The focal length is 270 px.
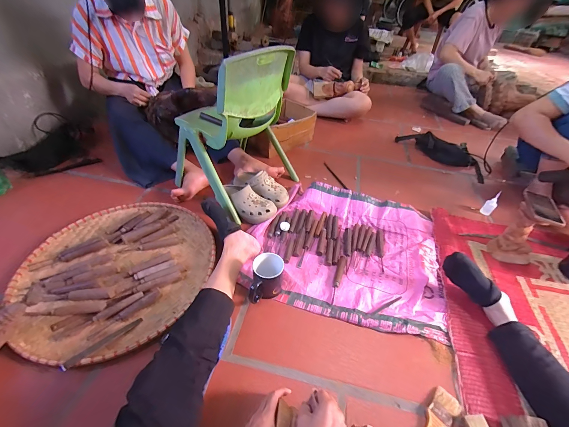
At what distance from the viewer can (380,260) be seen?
0.83 metres

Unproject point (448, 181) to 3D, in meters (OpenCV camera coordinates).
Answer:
(0.752, -0.148, 1.234)

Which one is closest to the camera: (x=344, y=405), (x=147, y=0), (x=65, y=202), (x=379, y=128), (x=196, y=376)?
(x=196, y=376)

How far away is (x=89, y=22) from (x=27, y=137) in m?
0.56

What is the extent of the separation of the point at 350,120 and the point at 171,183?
108.9 cm

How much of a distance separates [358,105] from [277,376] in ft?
4.78

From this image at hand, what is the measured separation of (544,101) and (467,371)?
3.205 ft

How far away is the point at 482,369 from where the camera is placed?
0.62 metres

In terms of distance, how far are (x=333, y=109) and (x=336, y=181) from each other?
68.5 centimetres

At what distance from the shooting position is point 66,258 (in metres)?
0.75

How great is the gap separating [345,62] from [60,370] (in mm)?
1946

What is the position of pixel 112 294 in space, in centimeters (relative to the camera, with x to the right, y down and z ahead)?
(-43.5, 20.4, 68.2)

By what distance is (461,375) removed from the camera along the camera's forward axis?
0.60 metres

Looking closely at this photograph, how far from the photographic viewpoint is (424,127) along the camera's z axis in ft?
5.34

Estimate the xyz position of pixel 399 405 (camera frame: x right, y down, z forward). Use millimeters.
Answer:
(236, 395, 556)

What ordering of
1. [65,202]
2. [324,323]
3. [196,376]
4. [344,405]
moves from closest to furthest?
[196,376], [344,405], [324,323], [65,202]

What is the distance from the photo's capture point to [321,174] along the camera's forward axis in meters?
1.18

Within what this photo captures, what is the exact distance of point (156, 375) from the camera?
1.498ft

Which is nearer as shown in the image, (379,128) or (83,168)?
(83,168)

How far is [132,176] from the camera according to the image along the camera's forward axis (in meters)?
1.16

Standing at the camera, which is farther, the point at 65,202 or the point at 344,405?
the point at 65,202

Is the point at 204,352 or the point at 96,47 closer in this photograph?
the point at 204,352

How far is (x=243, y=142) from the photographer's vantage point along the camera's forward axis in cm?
122.1
